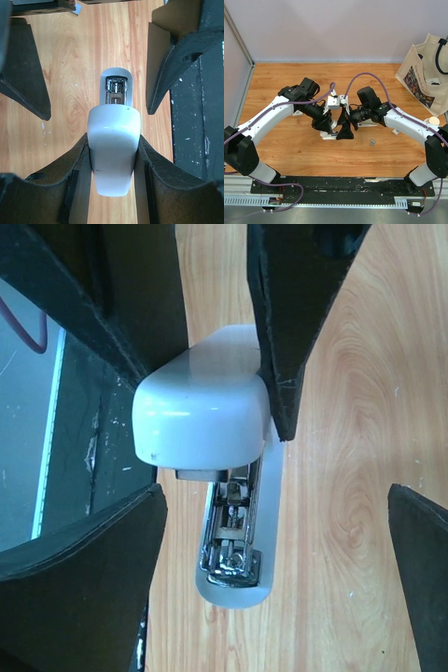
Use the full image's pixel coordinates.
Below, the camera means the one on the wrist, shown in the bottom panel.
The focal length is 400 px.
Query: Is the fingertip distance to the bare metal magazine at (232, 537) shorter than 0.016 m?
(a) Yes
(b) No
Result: (b)
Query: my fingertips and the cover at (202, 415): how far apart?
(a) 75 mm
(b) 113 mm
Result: (a)
